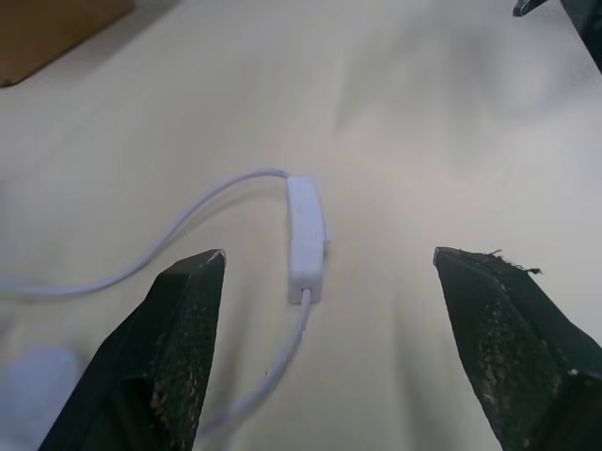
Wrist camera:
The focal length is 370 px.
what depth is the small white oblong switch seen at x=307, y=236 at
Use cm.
17.7 centimeters
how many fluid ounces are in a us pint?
there are 16 us fluid ounces in a us pint.
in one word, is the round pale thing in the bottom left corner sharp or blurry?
blurry
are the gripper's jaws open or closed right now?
the jaws are open, with a wide gap between them.
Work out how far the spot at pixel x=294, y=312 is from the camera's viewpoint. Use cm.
16.5 centimeters
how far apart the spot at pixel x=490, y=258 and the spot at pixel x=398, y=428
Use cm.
8.0 centimeters
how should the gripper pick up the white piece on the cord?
grip it gently by the sides of its hard body and avoid tugging on the thin cord.
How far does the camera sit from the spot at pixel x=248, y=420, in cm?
13.8 centimeters
